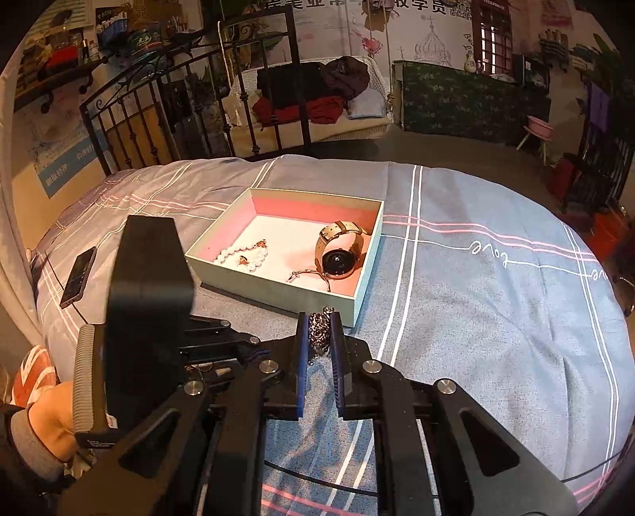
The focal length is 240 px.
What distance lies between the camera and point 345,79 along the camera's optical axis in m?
1.346

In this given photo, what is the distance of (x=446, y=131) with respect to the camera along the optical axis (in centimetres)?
195.2

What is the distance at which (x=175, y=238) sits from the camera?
0.282 ft

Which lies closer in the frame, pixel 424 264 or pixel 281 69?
pixel 424 264

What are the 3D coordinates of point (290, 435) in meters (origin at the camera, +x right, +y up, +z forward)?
(-0.021, -0.141, 0.154)

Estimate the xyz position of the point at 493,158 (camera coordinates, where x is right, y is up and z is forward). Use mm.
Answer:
(1565, 867, 1621)

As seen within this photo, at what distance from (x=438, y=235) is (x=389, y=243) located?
7.2 cm

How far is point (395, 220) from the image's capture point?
331 mm

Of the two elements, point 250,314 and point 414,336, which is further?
point 250,314

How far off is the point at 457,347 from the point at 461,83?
254.9cm

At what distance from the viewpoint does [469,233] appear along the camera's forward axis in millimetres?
287

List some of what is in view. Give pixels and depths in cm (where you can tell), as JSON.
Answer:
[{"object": "dark phone", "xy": [79, 276]}, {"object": "box", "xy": [274, 294], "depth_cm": 23.1}]

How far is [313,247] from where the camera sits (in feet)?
1.020

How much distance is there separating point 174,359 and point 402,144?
2.177 meters

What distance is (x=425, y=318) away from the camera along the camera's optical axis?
21.9cm

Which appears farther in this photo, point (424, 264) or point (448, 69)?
point (448, 69)

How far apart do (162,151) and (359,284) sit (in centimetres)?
127.3

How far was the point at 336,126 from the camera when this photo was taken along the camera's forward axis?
129.9 cm
